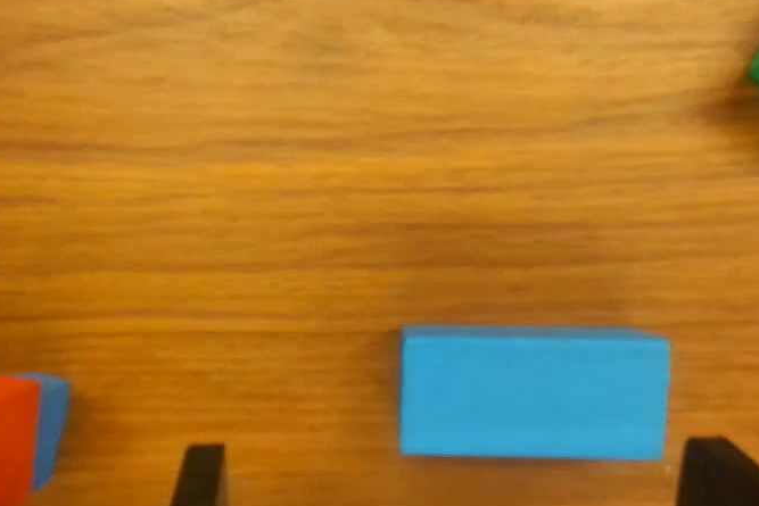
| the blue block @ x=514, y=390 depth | 19 centimetres |
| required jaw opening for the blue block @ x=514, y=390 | 3 centimetres |
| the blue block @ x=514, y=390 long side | 6 centimetres |
